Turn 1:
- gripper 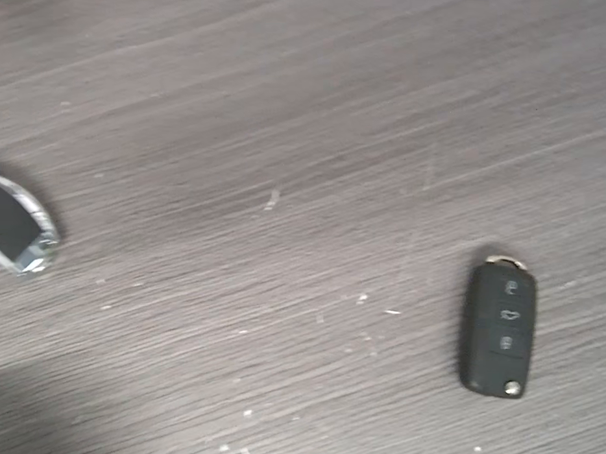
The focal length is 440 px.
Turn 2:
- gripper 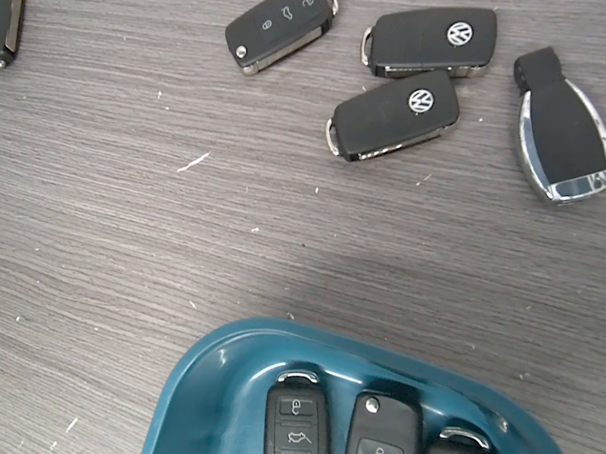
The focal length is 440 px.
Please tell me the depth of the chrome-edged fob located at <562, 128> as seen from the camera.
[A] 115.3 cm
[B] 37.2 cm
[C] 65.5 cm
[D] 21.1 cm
D

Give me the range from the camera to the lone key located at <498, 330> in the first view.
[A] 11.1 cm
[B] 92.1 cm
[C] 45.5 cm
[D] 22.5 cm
D

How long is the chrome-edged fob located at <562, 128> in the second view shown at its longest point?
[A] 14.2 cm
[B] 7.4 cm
B

